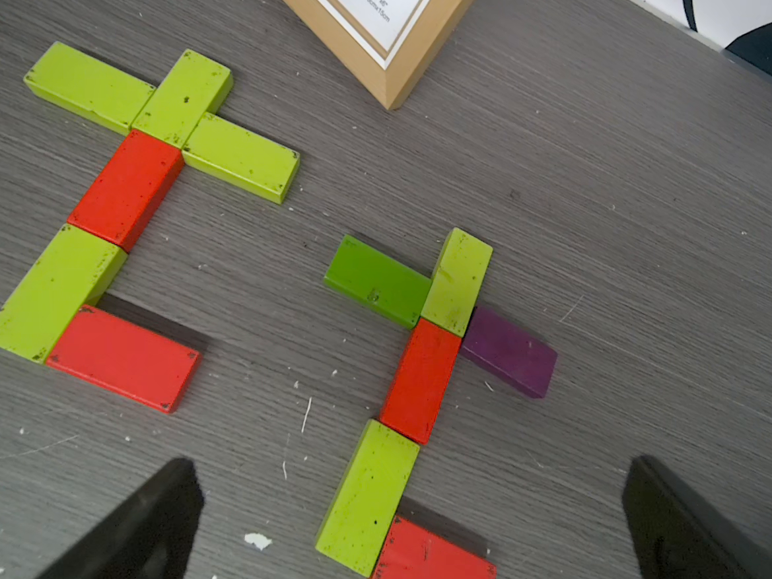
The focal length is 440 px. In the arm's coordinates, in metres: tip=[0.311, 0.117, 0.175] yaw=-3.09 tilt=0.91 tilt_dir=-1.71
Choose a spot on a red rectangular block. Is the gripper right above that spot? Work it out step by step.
Red rectangular block: at (428, 572)
Where the gripper would land: (354, 454)
Error right in the image ≈ 0.041 m
Error up in the image ≈ -0.049 m
Image right, in the arm's axes = (cos(yaw), sin(yaw)) = (cos(-3.09), sin(-3.09)) = (-0.999, -0.052)
Image up, in the arm's axes = (-sin(yaw), cos(yaw)) = (0.052, -0.999)
Move = error right × image right + error up × image up = 0.041 × (-0.999, -0.052) + (-0.049) × (0.052, -0.999) = (-0.044, 0.047) m
Goal = tip + move = (0.311, 0.117) + (-0.044, 0.047) = (0.267, 0.164) m
Distance to move = √((-0.044)² + 0.047²) = 0.064 m
Lined up (within 0.02 m)? 0.064 ≥ 0.02, so no
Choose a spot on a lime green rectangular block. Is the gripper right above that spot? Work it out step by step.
Lime green rectangular block: at (375, 478)
Where the gripper would land: (354, 454)
Error right in the image ≈ 0.011 m
Error up in the image ≈ -0.011 m
Image right, in the arm's axes = (cos(yaw), sin(yaw)) = (cos(-3.09), sin(-3.09)) = (-0.999, -0.052)
Image up, in the arm's axes = (-sin(yaw), cos(yaw)) = (0.052, -0.999)
Move = error right × image right + error up × image up = 0.011 × (-0.999, -0.052) + (-0.011) × (0.052, -0.999) = (-0.012, 0.010) m
Goal = tip + move = (0.311, 0.117) + (-0.012, 0.010) = (0.299, 0.127) m
Distance to move = √((-0.012)² + 0.010²) = 0.016 m
Lined up (within 0.02 m)? 0.016 < 0.02, so yes
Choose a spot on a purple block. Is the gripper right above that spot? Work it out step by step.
Purple block: at (498, 346)
Where the gripper would land: (354, 454)
Error right in the image ≈ 0.082 m
Error up in the image ≈ 0.055 m
Image right, in the arm's axes = (cos(yaw), sin(yaw)) = (cos(-3.09), sin(-3.09)) = (-0.999, -0.052)
Image up, in the arm's axes = (-sin(yaw), cos(yaw)) = (0.052, -0.999)
Move = error right × image right + error up × image up = 0.082 × (-0.999, -0.052) + 0.055 × (0.052, -0.999) = (-0.079, -0.059) m
Goal = tip + move = (0.311, 0.117) + (-0.079, -0.059) = (0.232, 0.058) m
Distance to move = √((-0.079)² + (-0.059)²) = 0.099 m
Lined up (within 0.02 m)? 0.099 ≥ 0.02, so no
